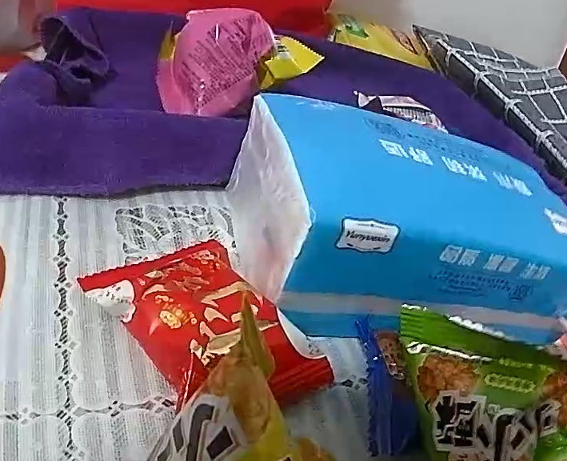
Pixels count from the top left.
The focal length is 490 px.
Where along the depth axis is the spot at (140, 107), counting from the camera? Reply in plain English. The spot at (140, 107) sits about 28.3 cm away.
What is the distance between the camera and the spot at (8, 86)? Reply in plain English. It's roughly 19.7 cm from the lens.
What is the depth value of the spot at (297, 114)? Reply in plain English. 18.3 cm or so.
Distance from camera to the spot at (81, 69): does it exceed 60 cm? (yes/no) no
Where along the depth axis is the spot at (390, 150), counting from the camera? Reply in plain English. Roughly 17.7 cm.
The spot at (15, 57) is it farther from camera than the spot at (0, 423)? (yes/no) yes
